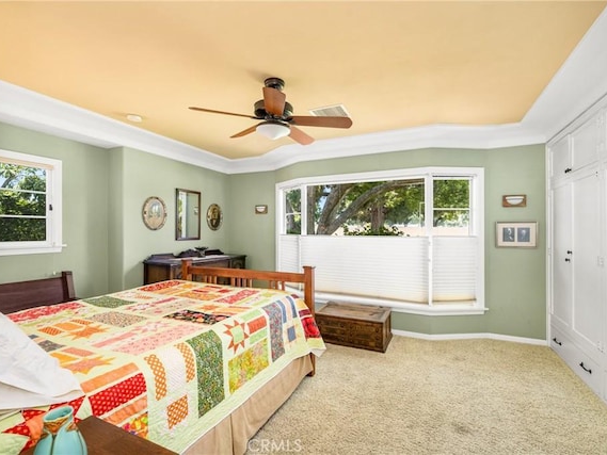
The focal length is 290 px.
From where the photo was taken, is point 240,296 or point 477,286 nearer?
point 240,296

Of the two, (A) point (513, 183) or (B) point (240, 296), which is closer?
(B) point (240, 296)

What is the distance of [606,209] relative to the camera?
2.28 metres

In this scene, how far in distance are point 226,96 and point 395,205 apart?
2.50m

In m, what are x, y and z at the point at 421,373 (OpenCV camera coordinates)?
(1.14, 1.40, 2.80)

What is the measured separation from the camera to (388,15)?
5.57 feet

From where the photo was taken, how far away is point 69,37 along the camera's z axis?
1950 millimetres

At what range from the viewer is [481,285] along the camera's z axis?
3.67 m

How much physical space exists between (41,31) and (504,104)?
3.80 m

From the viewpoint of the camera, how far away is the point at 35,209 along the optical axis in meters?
3.20

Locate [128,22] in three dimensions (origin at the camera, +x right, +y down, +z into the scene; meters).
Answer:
(-1.06, -1.24, 1.81)

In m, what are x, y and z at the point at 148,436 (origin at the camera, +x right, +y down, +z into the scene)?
(-0.67, 0.90, 1.29)

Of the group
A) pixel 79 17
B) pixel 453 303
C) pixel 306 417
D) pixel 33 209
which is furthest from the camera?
pixel 453 303

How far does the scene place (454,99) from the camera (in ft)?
9.21

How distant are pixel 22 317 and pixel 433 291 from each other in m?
3.95

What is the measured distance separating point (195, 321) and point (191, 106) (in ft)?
7.09

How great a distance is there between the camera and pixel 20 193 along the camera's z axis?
121 inches

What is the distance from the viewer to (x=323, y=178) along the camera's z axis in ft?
14.3

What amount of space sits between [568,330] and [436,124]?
2.57 meters

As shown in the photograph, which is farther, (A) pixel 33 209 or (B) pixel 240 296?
(A) pixel 33 209

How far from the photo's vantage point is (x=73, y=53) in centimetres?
213

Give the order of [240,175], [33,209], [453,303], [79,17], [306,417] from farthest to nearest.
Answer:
1. [240,175]
2. [453,303]
3. [33,209]
4. [306,417]
5. [79,17]

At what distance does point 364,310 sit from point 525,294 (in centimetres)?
196
